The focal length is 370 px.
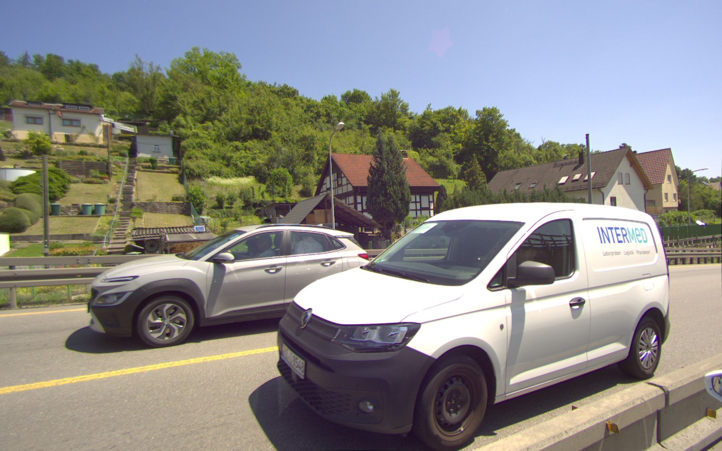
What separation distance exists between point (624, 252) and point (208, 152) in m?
52.7

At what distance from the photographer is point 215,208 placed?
35.2m

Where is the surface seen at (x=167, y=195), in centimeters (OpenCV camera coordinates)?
(-1958, -316, 3705)

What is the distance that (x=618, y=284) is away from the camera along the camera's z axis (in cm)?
367

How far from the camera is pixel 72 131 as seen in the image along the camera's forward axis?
4994 centimetres

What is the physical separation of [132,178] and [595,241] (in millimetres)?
47091

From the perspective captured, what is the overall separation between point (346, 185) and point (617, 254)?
108 ft

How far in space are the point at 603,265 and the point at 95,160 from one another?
47278 mm

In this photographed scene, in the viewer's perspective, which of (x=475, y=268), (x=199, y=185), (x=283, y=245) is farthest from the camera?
(x=199, y=185)

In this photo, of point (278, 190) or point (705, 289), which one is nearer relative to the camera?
point (705, 289)

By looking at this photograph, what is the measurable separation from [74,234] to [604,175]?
160ft

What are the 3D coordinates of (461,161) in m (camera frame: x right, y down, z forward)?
(19.11, -12.58, 72.56)

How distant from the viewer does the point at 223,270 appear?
501 centimetres

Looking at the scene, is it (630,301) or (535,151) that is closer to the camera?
(630,301)

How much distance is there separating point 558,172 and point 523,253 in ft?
159

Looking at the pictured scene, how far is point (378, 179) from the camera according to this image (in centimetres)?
2783

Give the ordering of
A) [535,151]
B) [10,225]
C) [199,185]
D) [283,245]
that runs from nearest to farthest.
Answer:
[283,245] < [10,225] < [199,185] < [535,151]

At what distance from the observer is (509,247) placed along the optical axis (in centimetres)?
521

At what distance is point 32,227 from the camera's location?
24.2 m

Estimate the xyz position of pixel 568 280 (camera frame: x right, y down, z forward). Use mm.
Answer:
(1847, 454, 3340)

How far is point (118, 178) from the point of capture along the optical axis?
39969 mm

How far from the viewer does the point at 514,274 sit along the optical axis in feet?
10.9

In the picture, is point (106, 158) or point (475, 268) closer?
point (475, 268)
